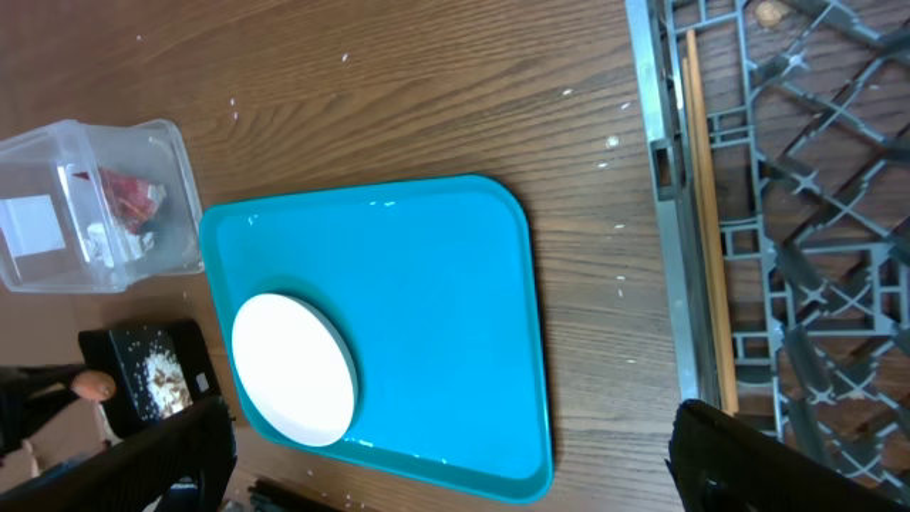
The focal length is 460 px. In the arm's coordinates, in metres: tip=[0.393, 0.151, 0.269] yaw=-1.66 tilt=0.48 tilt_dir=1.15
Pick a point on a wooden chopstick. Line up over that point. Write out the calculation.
Wooden chopstick: pixel (705, 194)
Spot straight below the gripper: (623, 211)
Error right in the image: about 0.050 m
Error up in the image: about 0.022 m
Image right, in the arm's axes = (cos(yaw), sin(yaw)) = (cos(-1.66), sin(-1.66)) = (-0.089, -0.996)
Image up, in the arm's axes = (-sin(yaw), cos(yaw)) = (0.996, -0.089)
Move = error right * image right + error up * image up = 0.050 * (-0.089, -0.996) + 0.022 * (0.996, -0.089) = (0.017, -0.052) m
New position = tip + move = (0.393, 0.151) + (0.017, -0.052) = (0.410, 0.099) m
Length of the move = sqrt(0.017^2 + (-0.052)^2) = 0.055 m
Already lined up (within 0.02 m)? 0.055 >= 0.02, so no
